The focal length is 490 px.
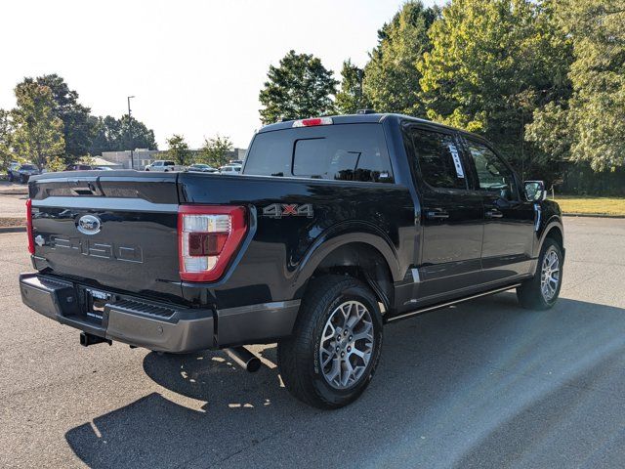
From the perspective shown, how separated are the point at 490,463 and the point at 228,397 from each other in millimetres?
1760

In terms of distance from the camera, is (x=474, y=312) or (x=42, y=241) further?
(x=474, y=312)

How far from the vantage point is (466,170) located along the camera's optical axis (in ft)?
15.2

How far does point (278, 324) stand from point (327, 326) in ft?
1.39

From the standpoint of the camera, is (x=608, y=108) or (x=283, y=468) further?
(x=608, y=108)

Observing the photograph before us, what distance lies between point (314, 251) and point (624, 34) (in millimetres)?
24923

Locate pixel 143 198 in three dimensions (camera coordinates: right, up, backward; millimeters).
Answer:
(-963, 203, -2803)

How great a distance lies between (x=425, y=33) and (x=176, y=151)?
27158mm

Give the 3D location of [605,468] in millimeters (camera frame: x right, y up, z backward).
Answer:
(1552, -1237, -2609)

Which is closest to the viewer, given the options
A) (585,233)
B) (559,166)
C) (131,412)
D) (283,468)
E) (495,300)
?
(283,468)

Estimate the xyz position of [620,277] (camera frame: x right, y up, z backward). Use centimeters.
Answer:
(483, -67, -773)

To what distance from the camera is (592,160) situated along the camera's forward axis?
2462cm

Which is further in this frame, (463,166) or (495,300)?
(495,300)

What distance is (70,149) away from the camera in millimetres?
75125

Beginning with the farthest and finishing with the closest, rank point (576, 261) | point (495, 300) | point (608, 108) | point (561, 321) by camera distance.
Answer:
point (608, 108) → point (576, 261) → point (495, 300) → point (561, 321)

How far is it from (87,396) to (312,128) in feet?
9.17

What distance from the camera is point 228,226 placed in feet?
8.66

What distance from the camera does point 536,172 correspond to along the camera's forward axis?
33375 mm

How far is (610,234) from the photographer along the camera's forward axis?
534 inches

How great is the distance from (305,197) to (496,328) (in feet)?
10.4

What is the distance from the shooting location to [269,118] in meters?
42.7

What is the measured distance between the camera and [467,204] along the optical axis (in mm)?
4418

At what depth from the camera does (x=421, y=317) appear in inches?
220
